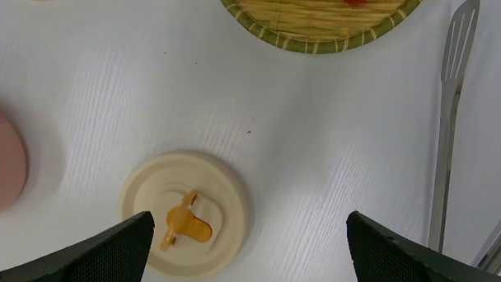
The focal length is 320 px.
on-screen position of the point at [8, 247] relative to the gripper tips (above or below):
below
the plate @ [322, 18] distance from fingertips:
17.4 cm
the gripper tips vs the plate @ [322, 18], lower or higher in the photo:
lower
